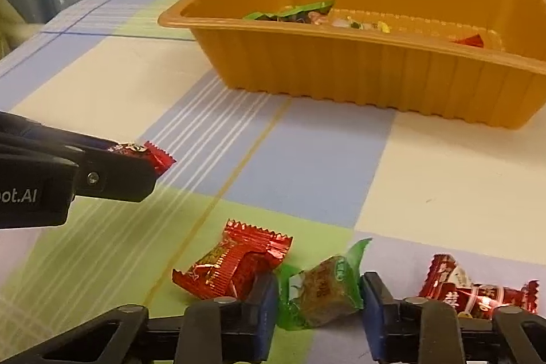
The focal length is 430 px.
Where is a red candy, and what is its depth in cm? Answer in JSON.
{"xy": [230, 265], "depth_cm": 15.8}
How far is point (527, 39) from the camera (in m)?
0.30
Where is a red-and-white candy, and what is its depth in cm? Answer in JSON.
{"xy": [476, 290], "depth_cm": 15.6}
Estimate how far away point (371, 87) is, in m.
0.27
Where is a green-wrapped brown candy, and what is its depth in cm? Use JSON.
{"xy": [319, 290], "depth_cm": 15.6}
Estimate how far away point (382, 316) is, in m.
0.10
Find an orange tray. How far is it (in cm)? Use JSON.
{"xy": [376, 80], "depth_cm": 25.9}
